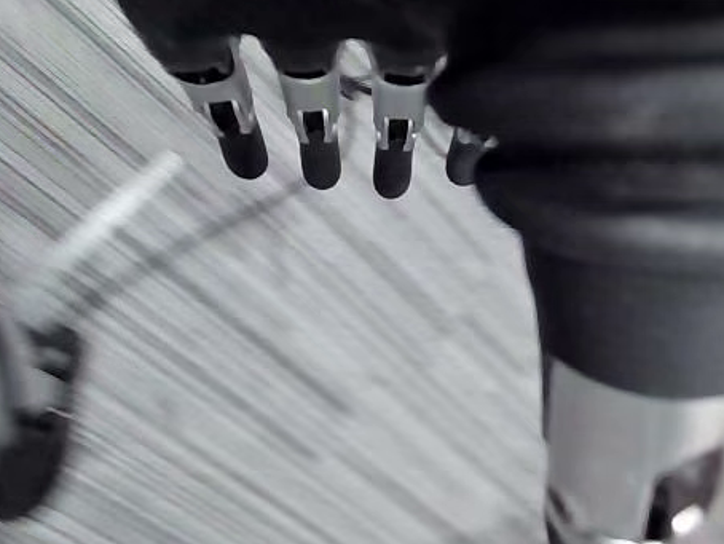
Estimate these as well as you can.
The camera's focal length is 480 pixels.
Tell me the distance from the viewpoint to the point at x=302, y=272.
The point at x=302, y=272 lies at roughly 61.8 cm from the camera.
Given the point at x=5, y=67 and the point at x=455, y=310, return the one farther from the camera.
Of the two, the point at x=5, y=67 and the point at x=455, y=310, the farther is the point at x=455, y=310.
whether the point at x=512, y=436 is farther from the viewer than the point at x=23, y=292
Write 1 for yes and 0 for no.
1
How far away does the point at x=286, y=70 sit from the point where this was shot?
The distance between the lens and the point at x=286, y=70 is 13.4 cm.
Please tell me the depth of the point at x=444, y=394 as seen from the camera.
The point at x=444, y=394 appears at a camera distance of 67.4 cm.
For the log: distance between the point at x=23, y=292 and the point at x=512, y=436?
The direct distance between the point at x=23, y=292 and the point at x=512, y=436 works out to 64.1 cm.
